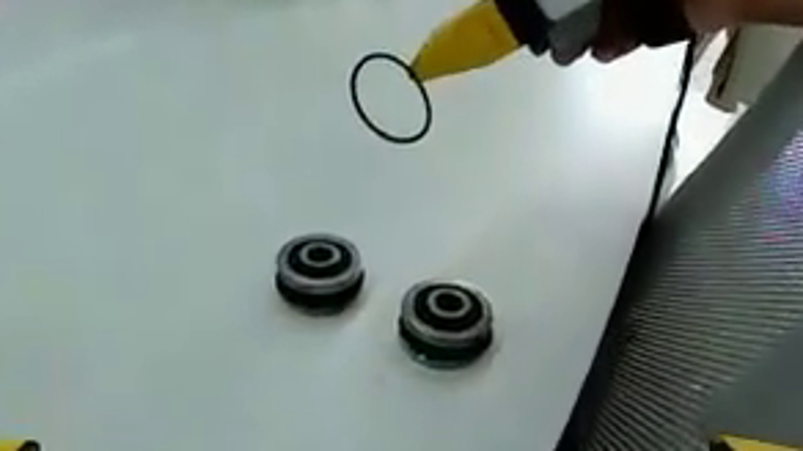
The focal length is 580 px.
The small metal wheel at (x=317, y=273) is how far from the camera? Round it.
27 cm
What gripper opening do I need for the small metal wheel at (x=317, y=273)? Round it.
4 cm
